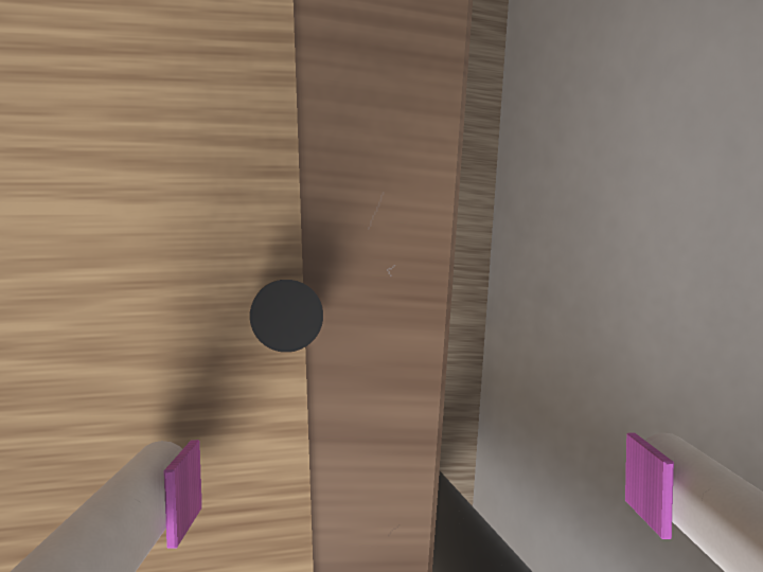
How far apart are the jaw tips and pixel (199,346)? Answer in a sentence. From the end effector fingertips to pixel (199,346) it is 0.065 metres.
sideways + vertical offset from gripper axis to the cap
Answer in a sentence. Before approaching the cap, the arm must first move 0.032 metres left and 0.039 metres up.
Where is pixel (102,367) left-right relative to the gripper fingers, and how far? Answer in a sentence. Centering the tool tip on pixel (102,367) calls for a sideways translation of 0.081 metres left.
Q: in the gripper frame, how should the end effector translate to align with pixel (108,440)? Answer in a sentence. Aiming the tool tip at pixel (108,440) without moving forward requires 0.080 metres left and 0.006 metres up.
